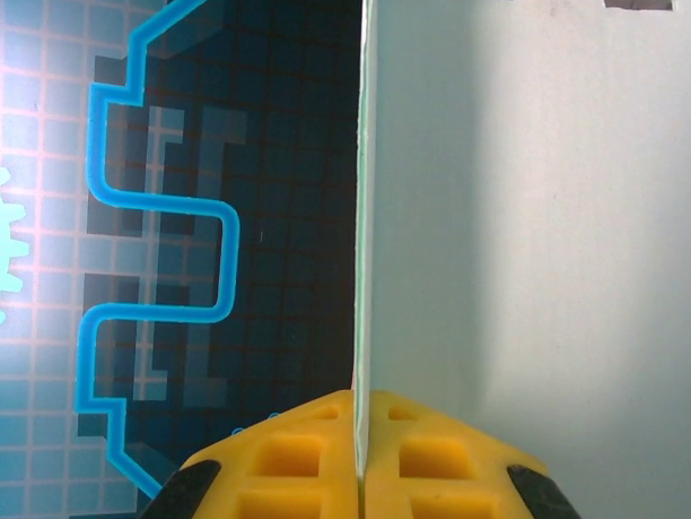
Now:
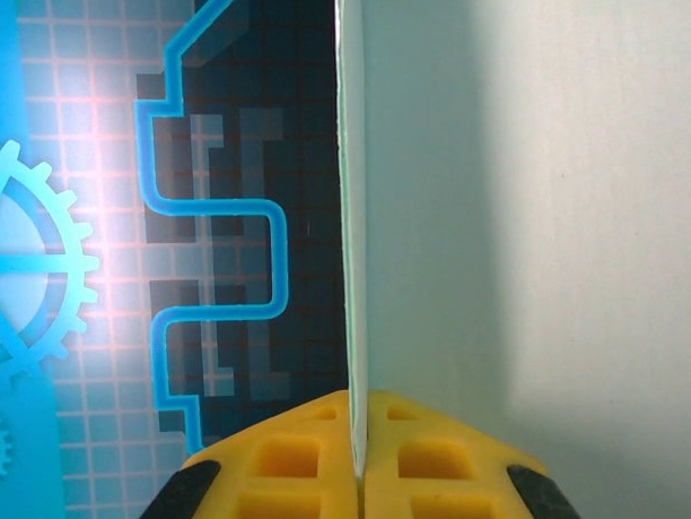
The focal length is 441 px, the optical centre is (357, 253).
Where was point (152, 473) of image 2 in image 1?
[63, 482]
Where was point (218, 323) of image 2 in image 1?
[156, 324]
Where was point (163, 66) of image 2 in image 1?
[126, 52]
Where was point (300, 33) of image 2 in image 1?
[274, 42]
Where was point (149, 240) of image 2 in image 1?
[89, 230]
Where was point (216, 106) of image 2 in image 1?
[178, 101]
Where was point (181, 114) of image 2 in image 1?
[140, 104]
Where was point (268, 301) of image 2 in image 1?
[212, 304]
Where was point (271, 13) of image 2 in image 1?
[246, 17]
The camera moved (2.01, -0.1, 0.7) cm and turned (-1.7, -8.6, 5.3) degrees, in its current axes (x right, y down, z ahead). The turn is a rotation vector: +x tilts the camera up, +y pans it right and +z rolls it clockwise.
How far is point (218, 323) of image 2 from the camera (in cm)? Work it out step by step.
In image 1: (156, 324)
Lens distortion: small
Without the rotation = (156, 324) rotated by (1.7, 8.6, -5.3) degrees = (238, 321)
Parallax in x = 238 − 218 = 20 px
Pixels from centre = 238 − 357 = -119 px
Depth = (focal length × move right − pixels from centre × move ahead) / parallax = (441 × 2.01 − (-119) × 0.7) / 20 = (886.41 − (-83.3)) / 20 = 969.71 / 20 = 48.5 cm
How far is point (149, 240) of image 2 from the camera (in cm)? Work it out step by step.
In image 1: (89, 230)
Lens distortion: small
Without the rotation = (89, 230) rotated by (1.7, 8.6, -5.3) degrees = (171, 239)
Parallax in x = 171 − 149 = 22 px
Pixels from centre = 171 − 357 = -186 px
Depth = (focal length × move right − pixels from centre × move ahead) / parallax = (441 × 2.01 − (-186) × 0.7) / 22 = (886.41 − (-130.2)) / 22 = 1016.61 / 22 = 46.2 cm
